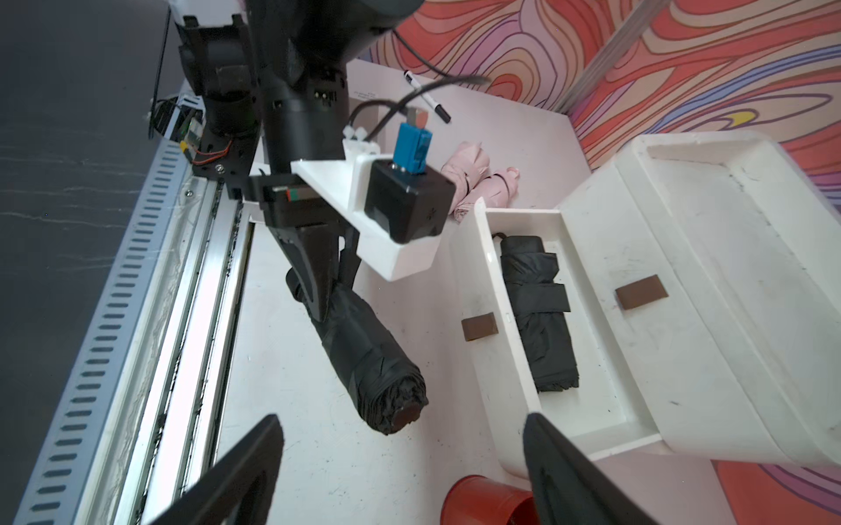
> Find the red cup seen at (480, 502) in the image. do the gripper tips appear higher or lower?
The gripper tips are higher in the image.
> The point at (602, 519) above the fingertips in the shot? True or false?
False.
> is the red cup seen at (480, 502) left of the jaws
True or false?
false
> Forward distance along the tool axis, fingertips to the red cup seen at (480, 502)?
It's 9.7 centimeters.
